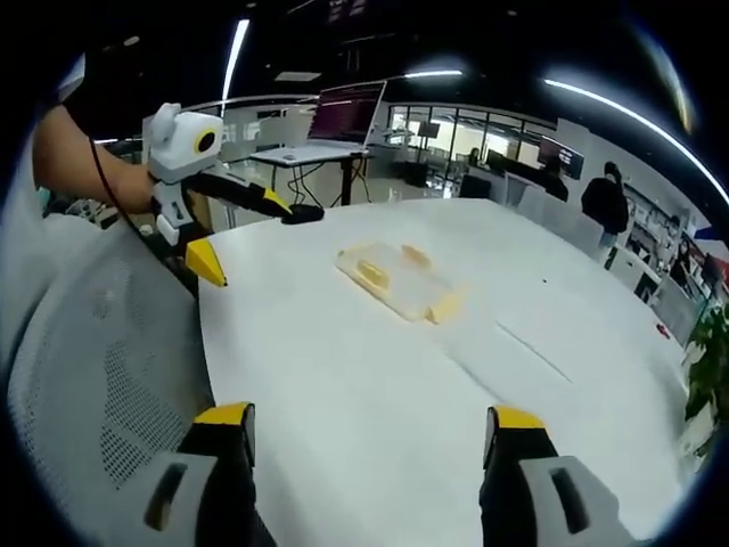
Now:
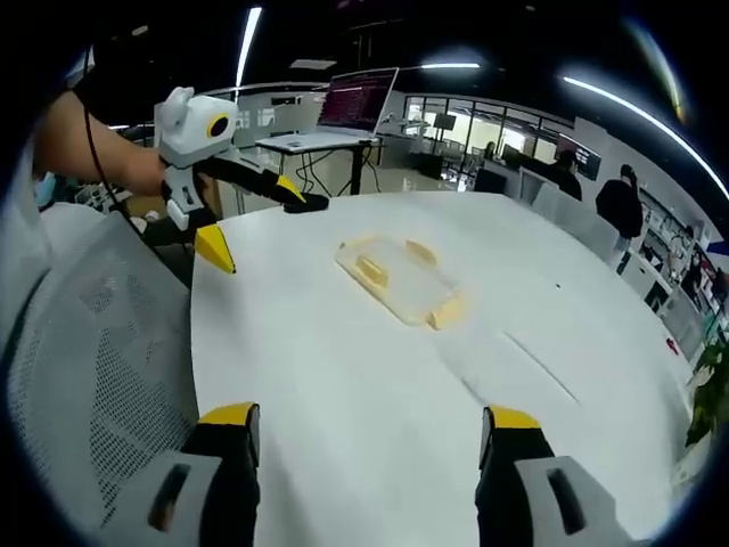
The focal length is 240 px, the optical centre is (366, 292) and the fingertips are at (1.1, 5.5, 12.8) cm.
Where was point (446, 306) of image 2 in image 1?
[443, 303]
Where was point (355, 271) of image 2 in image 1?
[356, 275]
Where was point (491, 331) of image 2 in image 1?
[486, 323]
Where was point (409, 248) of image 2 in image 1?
[405, 253]
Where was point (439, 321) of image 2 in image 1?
[437, 317]
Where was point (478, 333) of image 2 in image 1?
[474, 325]
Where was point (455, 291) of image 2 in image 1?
[450, 289]
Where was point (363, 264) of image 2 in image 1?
[364, 268]
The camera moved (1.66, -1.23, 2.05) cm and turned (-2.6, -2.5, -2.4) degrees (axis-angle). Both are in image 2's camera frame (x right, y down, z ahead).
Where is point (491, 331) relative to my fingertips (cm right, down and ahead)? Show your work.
In image 1: (486, 323)
Lens distortion: large, but it mostly cancels out here
Corrected for the turn = (486, 323) rotated by (2.6, 2.5, 2.4) degrees = (497, 318)
Disparity in y = 318 - 331 = -13 px
Pixels from centre = 318 - 292 = 26 px
Depth = (focal length * move down - pixels from centre * move ahead) / disparity = (240 * (-1.23) - 26 * 2.05) / (-13) = (-295.2 - 53.3) / (-13) = -348.5 / (-13) = 26.8 cm
Right of the camera ≈ 15.6 cm
Down from the camera ≈ 4.8 cm
Offset = (right, down, depth) - fingertips = (15.6, 4.8, 26.8) - (1.1, 5.5, 12.8) = (14.5, -0.7, 14.0) cm
Between the fingers? no
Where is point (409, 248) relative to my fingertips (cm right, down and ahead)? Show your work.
In image 1: (405, 253)
Lens distortion: small
Corrected for the turn = (405, 253) rotated by (2.6, 2.5, 2.4) degrees = (418, 243)
Disparity in x = 418 - 409 = 9 px, too small to triangulate
Depth by eye ≈ 36.0 cm
Right of the camera = (x - centre x) * depth / focal length = (409 - 366) * 36.0 / 240 = 6.5 cm
Down from the camera = (y - centre y) * depth / focal length = (248 - 292) * 36.0 / 240 = -6.6 cm
Offset = (right, down, depth) - fingertips = (6.5, -6.6, 36.0) - (1.1, 5.5, 12.8) = (5.4, -12.1, 23.2) cm
Between the fingers? no
